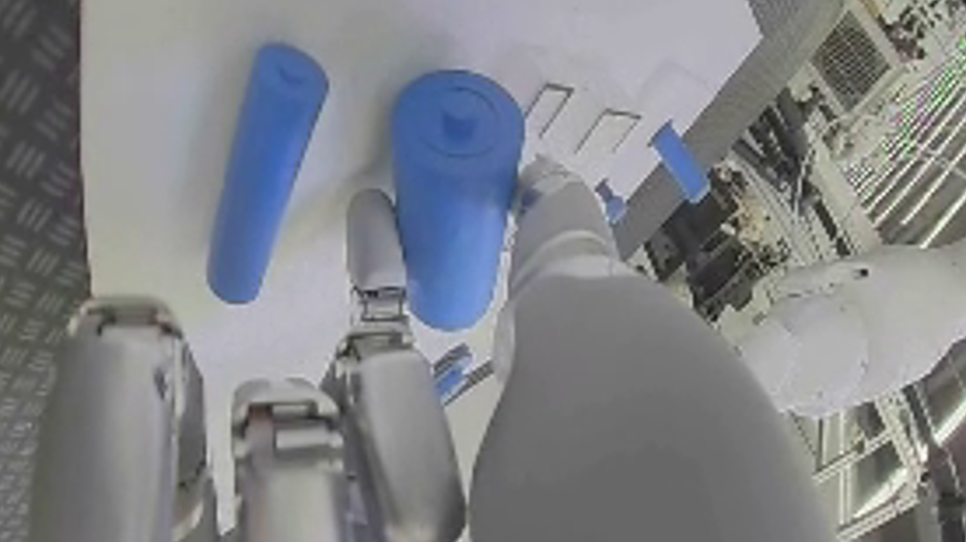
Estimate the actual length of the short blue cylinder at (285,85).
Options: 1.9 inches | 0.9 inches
1.9 inches
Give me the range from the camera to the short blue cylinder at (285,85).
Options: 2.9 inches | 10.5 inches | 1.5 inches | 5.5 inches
2.9 inches
